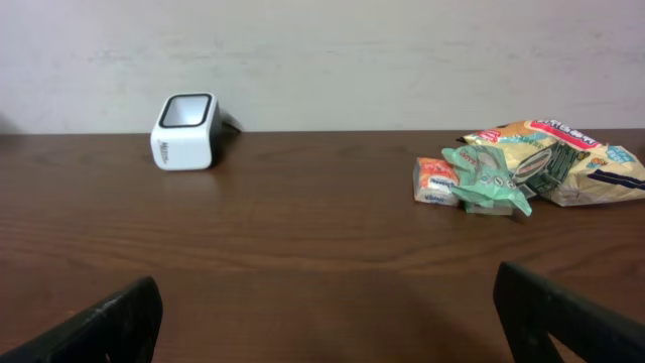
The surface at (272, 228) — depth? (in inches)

~14.9in.

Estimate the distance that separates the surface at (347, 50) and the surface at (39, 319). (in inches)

~20.1in.

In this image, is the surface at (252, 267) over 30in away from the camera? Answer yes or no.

No.

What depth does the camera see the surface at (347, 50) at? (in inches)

~21.1in.

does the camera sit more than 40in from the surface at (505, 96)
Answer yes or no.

No.

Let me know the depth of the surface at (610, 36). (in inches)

~20.2in.

